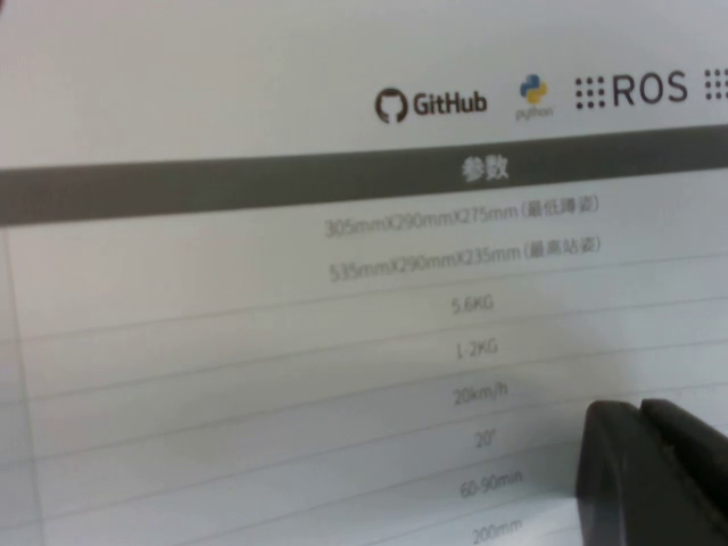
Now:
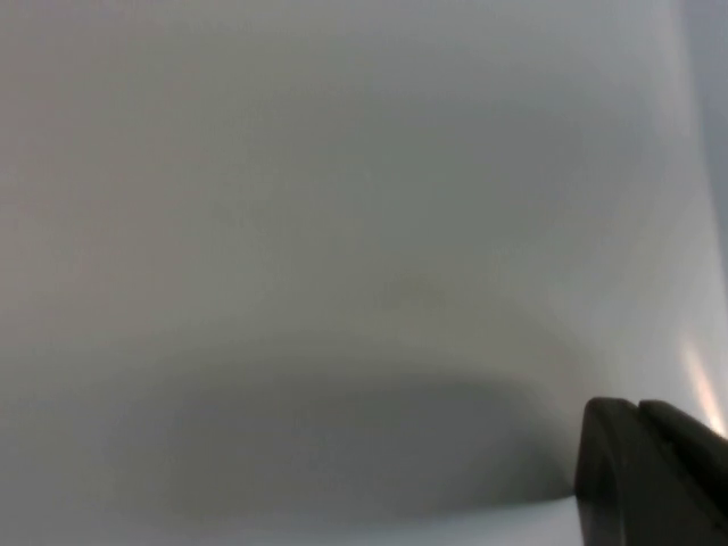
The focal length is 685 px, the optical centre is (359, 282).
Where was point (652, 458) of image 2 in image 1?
on the gripper
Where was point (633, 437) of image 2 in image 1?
on the gripper
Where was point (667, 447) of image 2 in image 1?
on the gripper
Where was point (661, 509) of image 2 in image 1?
on the gripper
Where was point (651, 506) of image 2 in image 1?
on the gripper
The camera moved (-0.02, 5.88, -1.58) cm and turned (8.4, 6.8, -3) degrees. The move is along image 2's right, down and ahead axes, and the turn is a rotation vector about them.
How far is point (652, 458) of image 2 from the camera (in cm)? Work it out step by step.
Match in image 1: it moves with the camera, so can't triangulate
Estimated depth ≈ 9.1 cm
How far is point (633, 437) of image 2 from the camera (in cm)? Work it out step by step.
Match in image 1: it moves with the camera, so can't triangulate
Estimated depth ≈ 9.7 cm
